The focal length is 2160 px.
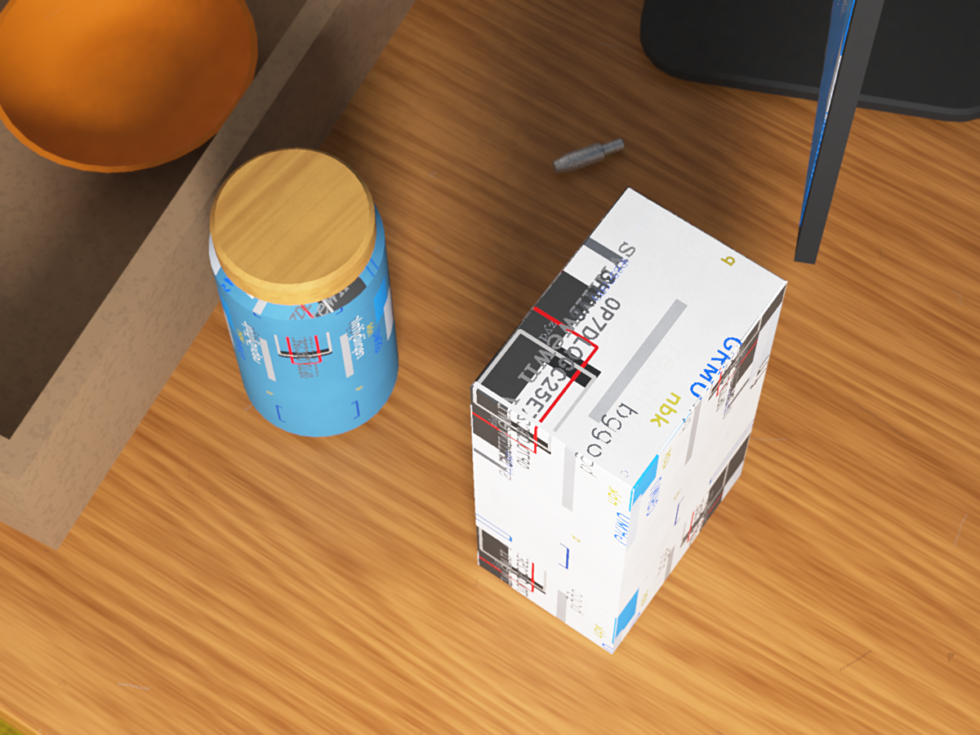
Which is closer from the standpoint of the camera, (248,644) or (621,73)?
(248,644)

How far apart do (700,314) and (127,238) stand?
31.6 centimetres

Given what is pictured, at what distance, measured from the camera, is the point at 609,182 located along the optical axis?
96.6cm

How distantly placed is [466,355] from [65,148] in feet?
0.665

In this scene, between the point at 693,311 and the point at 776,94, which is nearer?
the point at 693,311

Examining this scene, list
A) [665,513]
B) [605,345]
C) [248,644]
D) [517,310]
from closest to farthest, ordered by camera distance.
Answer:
[605,345] < [665,513] < [248,644] < [517,310]

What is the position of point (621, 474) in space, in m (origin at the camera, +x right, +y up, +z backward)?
(0.043, -0.036, -0.716)

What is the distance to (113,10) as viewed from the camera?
3.270 feet

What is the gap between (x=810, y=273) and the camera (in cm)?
94.5

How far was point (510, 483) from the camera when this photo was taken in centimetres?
78.4

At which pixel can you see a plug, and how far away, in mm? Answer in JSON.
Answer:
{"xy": [586, 156], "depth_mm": 962}

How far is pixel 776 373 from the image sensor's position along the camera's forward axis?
3.032 feet

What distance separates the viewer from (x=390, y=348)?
886mm

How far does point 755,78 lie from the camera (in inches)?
38.46

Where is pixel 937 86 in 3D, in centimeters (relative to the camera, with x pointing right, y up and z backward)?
(20.2, 12.6, -97.4)

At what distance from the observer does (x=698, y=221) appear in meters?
0.957

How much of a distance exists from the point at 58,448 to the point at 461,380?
0.581ft

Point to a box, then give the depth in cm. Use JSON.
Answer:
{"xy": [619, 415], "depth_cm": 72.6}

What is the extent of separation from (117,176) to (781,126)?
29.9 cm
